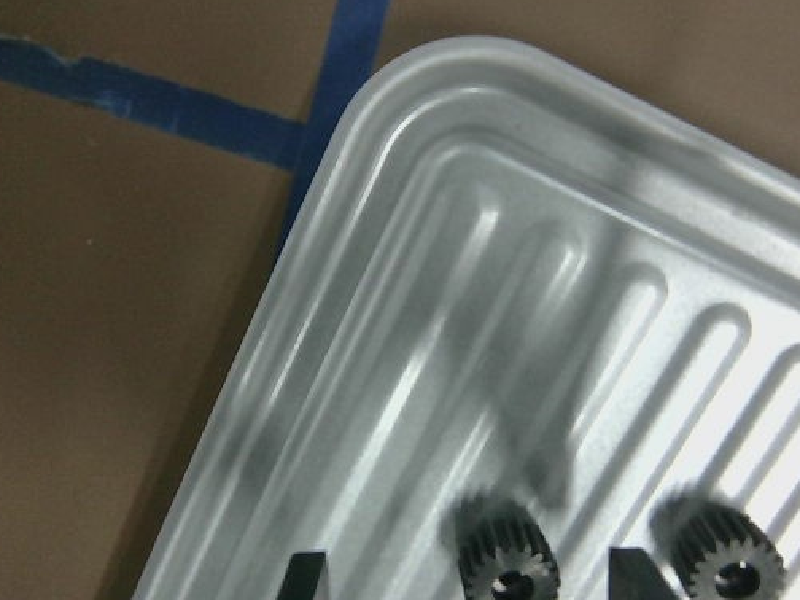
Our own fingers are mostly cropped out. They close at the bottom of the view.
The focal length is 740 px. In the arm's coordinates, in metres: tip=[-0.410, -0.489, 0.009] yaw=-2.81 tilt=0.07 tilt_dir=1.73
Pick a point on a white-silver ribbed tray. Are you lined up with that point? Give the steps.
White-silver ribbed tray: at (425, 260)
Spot straight below the gripper: (466, 588)
Gap right in the picture: about -0.008 m
Gap up in the picture: about 0.070 m
Picture right, in the arm's axes = (cos(yaw), sin(yaw)) = (cos(-2.81), sin(-2.81)) = (-0.946, -0.326)
Picture up, in the arm's axes = (-sin(yaw), cos(yaw)) = (0.326, -0.946)
Move = gap right * picture right + gap up * picture up = -0.008 * (-0.946, -0.326) + 0.070 * (0.326, -0.946) = (0.030, -0.064) m
Goal = tip + move = (-0.410, -0.489) + (0.030, -0.064) = (-0.380, -0.553) m
Distance to move = sqrt(0.030^2 + (-0.064)^2) = 0.071 m
Lined up (within 0.02 m)? 0.071 >= 0.02, so no
